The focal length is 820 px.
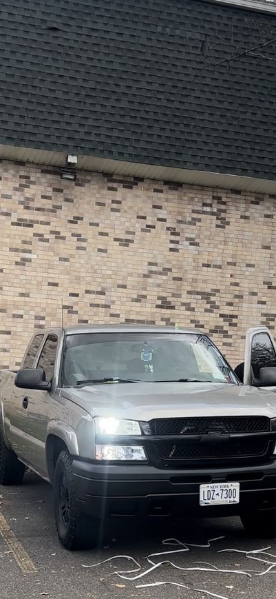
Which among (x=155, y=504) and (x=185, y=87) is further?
(x=185, y=87)

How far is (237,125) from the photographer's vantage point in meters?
13.8

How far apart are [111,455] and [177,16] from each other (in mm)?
10350

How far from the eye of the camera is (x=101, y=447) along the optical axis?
18.1ft

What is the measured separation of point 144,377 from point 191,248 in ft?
24.6

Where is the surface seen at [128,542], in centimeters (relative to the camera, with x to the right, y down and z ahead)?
(-8, 190, 628)

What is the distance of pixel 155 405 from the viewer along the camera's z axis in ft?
18.8

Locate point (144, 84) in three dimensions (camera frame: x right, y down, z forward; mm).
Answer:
(113, -3398, 13539)

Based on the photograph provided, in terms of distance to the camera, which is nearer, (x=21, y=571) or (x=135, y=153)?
(x=21, y=571)

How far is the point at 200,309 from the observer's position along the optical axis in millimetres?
14077

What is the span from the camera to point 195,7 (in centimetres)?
1427

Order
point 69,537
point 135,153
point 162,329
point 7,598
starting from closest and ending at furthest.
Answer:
point 7,598 → point 69,537 → point 162,329 → point 135,153

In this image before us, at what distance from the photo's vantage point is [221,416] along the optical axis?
570cm

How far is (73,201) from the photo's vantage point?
13.6m

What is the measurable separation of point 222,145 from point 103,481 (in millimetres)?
9229

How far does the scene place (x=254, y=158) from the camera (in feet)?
45.2

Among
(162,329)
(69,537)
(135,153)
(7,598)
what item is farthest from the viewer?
(135,153)

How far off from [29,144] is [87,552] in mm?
8081

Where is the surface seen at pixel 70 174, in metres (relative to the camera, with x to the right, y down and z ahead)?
(-1.08, -1.98, 13.45)

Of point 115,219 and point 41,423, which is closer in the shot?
point 41,423

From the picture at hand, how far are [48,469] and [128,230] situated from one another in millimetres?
7794

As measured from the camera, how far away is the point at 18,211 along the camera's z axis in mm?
13303

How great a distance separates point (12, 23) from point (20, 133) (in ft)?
5.82
